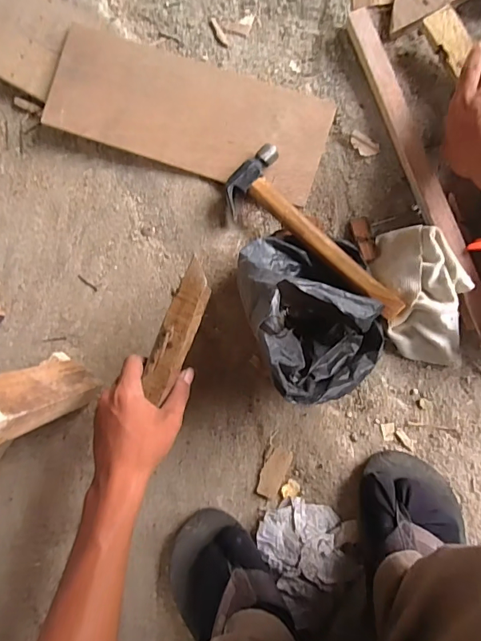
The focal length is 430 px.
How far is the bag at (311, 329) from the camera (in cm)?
45.6
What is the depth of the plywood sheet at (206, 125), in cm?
53.1
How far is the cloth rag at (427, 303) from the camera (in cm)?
49.7
